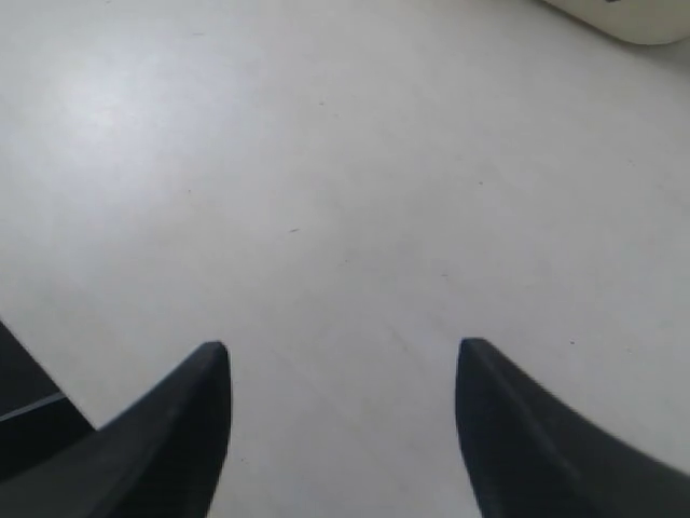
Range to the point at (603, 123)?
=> about 35.7 cm
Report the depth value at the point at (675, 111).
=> about 35.6 cm
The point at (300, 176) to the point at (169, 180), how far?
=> about 8.9 cm
